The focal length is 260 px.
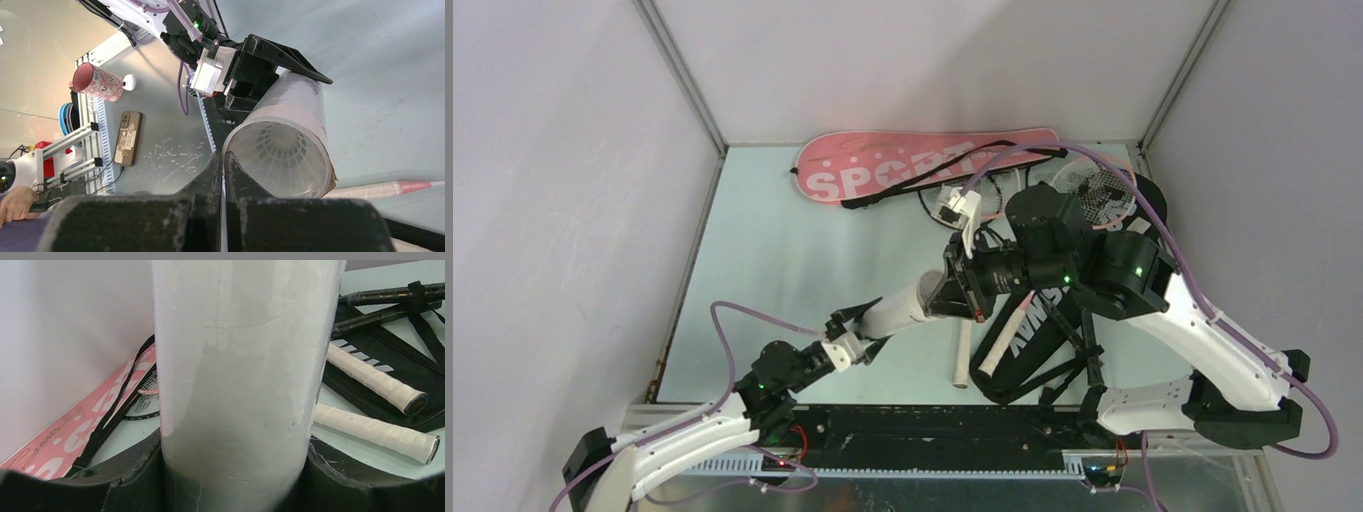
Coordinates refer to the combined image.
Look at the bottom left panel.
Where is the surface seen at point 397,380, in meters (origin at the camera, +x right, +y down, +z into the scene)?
(0.211, -0.006, 0.303)

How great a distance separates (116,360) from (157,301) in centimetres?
71.3

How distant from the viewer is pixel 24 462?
0.55 metres

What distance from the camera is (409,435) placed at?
0.26 metres

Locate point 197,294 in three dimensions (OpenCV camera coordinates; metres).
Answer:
(-0.006, -0.022, 0.063)

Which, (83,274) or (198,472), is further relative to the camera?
(83,274)

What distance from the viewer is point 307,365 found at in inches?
2.83

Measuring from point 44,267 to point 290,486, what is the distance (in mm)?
712

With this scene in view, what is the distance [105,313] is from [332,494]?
0.74m

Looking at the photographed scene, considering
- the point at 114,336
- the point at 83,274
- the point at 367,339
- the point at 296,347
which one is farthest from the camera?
the point at 114,336

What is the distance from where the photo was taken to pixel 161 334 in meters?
0.07

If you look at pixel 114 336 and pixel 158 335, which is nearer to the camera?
pixel 158 335

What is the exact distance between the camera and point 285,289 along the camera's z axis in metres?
0.06

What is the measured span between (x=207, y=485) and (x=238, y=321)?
0.05 m

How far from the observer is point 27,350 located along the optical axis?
1.931 feet

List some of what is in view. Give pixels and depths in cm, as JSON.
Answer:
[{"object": "black bag", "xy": [418, 382], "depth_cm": 30.8}]

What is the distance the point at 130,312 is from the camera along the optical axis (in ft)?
2.43

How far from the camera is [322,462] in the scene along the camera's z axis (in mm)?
80
